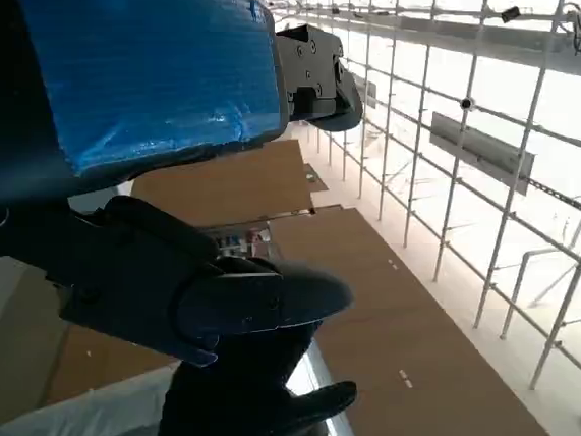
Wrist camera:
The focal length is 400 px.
distance camera point (68, 363)
No need to be exact.
About 7 ft
distance camera point (25, 297)
No need to be exact.
About 7 ft
distance camera point (424, 350)
No need to be exact.
About 7 ft
